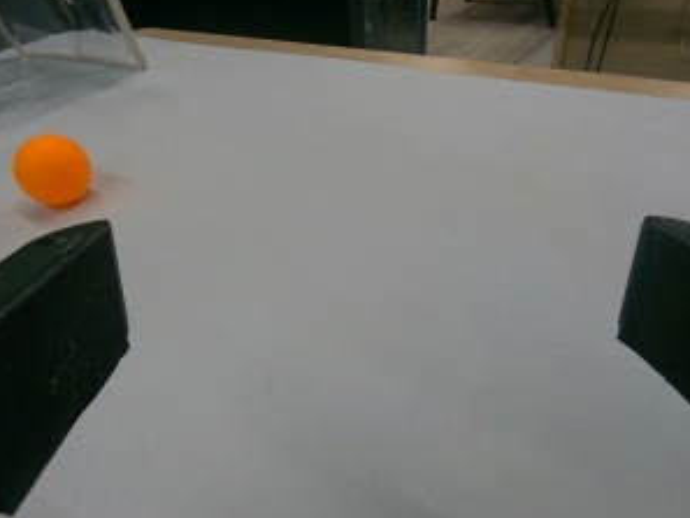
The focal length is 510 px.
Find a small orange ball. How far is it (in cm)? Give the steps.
Position in the image: (54, 170)
Edges: (53, 135), (53, 205)
Apparent span = 205 - 135 = 70 px
Physical span ≈ 4.0 cm
Distance from the camera = focal length × physical span / apparent span = 510 × 4.0 / 70 = 29.1 cm
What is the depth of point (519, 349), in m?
0.183
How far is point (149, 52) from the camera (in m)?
0.563
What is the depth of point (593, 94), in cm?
36.6
